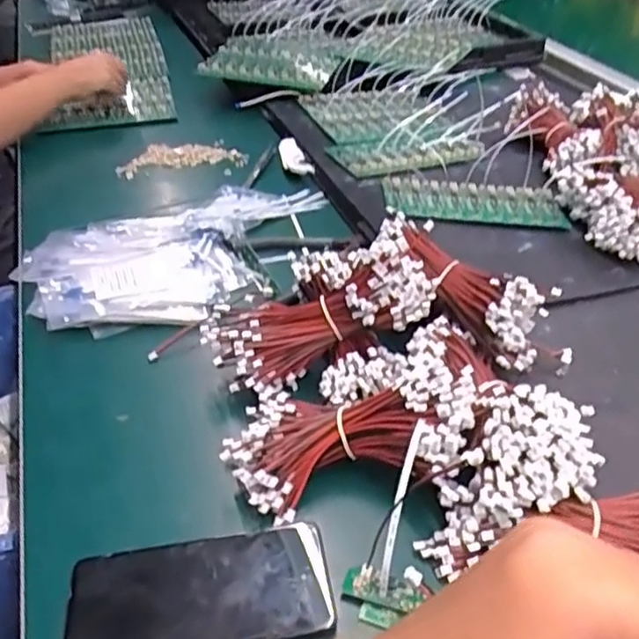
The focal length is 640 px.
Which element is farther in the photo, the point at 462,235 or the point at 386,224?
the point at 462,235

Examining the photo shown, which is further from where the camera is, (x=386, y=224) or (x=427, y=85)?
(x=427, y=85)

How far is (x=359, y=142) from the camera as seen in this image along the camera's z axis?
2.609 ft

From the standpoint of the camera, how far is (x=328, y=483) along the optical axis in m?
0.437

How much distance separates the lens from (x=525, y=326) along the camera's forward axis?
0.514m

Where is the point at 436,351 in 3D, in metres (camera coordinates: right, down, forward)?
(0.084, 0.023, 0.456)

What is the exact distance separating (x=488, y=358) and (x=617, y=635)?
40.2cm

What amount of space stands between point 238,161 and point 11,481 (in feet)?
1.612

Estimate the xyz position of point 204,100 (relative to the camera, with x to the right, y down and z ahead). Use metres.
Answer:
(-0.164, -0.313, 0.911)

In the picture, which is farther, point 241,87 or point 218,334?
point 241,87

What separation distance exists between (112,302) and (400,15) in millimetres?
880

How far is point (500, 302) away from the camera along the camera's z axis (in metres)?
0.491

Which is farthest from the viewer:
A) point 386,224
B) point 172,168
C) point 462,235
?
point 172,168

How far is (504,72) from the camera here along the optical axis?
106.4cm

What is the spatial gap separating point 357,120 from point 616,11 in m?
1.037

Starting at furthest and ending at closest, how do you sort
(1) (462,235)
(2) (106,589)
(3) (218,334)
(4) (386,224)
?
(1) (462,235) > (4) (386,224) > (3) (218,334) > (2) (106,589)

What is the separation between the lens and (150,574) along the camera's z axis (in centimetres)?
39.1

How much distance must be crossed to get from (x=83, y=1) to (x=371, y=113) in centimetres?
75.4

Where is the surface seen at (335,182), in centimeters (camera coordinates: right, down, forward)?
(1.8, -15.3, 71.2)

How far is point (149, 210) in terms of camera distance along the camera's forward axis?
2.318ft

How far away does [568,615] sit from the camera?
0.115 meters

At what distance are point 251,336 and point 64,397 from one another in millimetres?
164

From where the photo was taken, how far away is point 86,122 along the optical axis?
2.807ft
